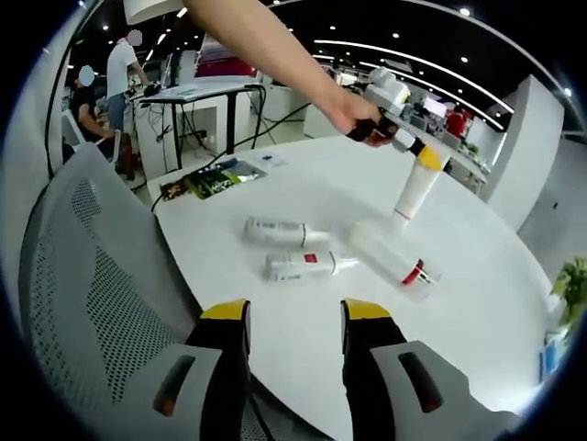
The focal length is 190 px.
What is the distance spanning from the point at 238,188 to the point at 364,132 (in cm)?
26.2

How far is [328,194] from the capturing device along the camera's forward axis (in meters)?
0.407

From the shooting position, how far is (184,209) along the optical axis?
29.7 centimetres

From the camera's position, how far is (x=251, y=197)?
1.160 feet

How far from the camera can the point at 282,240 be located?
0.262 metres

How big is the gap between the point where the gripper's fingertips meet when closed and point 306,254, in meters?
0.109

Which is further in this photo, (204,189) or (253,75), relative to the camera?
(253,75)

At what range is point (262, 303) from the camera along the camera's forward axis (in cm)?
20.9

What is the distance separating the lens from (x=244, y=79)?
455 millimetres

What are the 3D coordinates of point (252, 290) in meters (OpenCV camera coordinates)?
(-0.051, 0.088, 0.219)

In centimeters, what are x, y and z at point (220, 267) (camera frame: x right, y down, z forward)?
(-9.7, 6.5, 23.3)

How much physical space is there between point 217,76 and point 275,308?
69.4 centimetres

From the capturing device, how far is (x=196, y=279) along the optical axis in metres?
0.211

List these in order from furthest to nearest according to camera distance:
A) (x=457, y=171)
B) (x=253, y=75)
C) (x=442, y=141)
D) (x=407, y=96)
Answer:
(x=457, y=171), (x=442, y=141), (x=253, y=75), (x=407, y=96)

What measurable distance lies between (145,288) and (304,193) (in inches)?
12.84

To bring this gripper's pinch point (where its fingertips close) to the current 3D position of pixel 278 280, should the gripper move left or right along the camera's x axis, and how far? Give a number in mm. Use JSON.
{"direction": "left", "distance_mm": 33}

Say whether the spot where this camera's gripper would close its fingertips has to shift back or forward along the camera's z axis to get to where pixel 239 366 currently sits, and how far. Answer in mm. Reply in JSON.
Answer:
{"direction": "back", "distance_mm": 69}

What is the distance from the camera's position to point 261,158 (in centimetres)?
47.9

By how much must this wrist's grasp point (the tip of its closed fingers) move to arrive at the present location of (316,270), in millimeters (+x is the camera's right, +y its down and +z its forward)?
(15, 9, 102)

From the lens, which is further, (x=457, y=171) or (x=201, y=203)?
(x=457, y=171)

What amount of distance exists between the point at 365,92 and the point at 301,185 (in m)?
0.232

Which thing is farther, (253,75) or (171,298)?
(253,75)

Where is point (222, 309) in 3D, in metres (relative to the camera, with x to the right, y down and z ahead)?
(-0.039, 0.049, 0.090)

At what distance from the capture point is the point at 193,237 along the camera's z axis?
0.258 m

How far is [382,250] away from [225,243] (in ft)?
0.762

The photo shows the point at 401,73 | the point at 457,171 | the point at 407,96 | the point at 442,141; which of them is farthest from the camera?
the point at 401,73

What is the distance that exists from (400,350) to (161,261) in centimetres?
27.9
